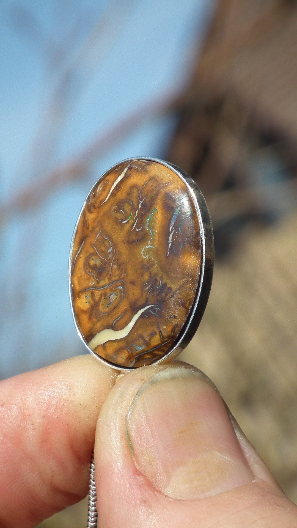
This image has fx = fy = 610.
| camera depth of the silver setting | 75 mm |
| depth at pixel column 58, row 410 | 88 mm |
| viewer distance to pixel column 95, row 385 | 86 mm |
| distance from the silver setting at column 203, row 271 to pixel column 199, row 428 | 19 mm |
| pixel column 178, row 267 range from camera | 77 mm |
